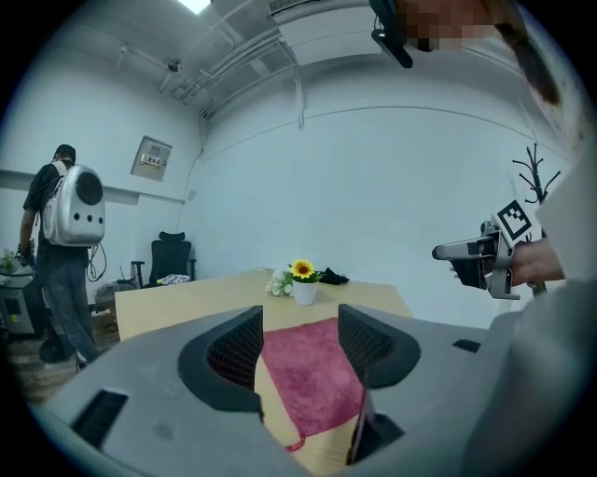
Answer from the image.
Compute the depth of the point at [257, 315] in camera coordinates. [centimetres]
It's 8.4cm away.
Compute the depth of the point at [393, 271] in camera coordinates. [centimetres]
It's 79.4cm away.
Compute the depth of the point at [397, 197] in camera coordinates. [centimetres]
It's 78.2cm away.
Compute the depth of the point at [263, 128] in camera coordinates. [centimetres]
It's 123.1cm away.
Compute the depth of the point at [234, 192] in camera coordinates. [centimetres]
It's 135.3cm away.
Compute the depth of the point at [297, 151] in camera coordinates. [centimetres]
It's 107.2cm away.
